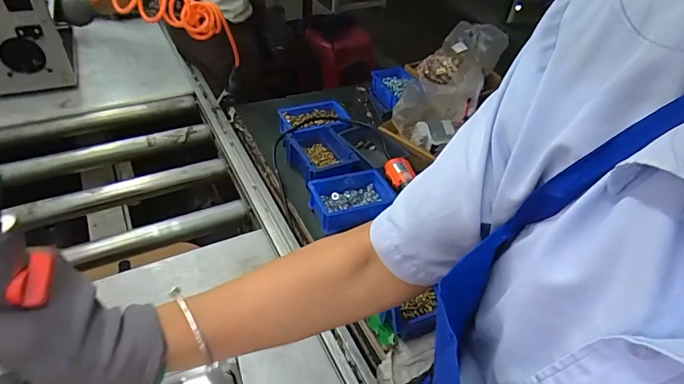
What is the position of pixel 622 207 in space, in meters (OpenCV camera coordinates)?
(0.131, 0.007, 0.199)

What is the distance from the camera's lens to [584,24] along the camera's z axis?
0.753 ft

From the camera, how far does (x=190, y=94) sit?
117.9cm

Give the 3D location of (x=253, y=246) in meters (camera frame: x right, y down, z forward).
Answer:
(-0.160, 0.099, 0.771)

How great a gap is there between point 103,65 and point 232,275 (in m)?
0.848

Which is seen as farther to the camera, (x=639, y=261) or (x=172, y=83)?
(x=172, y=83)

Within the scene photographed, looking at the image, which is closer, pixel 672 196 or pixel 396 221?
pixel 672 196

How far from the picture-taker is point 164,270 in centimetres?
72.0

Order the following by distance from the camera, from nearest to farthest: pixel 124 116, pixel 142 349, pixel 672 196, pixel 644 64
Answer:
pixel 672 196 < pixel 644 64 < pixel 142 349 < pixel 124 116

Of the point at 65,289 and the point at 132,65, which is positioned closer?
the point at 65,289

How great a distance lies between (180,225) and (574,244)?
0.745 metres

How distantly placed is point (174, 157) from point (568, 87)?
0.984m

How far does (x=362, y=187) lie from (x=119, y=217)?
0.679 m

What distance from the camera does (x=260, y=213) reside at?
84.8 centimetres

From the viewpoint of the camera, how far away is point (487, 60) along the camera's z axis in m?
1.194

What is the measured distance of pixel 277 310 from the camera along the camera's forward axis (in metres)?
0.312

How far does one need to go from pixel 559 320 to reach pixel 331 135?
2.383ft

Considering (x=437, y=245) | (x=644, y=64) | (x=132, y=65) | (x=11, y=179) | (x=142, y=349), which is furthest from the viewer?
(x=132, y=65)

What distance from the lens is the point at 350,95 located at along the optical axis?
115.9 centimetres

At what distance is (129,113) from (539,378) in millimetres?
1137

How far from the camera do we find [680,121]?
176 millimetres

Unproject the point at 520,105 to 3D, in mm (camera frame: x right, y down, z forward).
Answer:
(106, -51, 253)

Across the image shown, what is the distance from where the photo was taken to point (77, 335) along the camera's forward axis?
0.805 feet
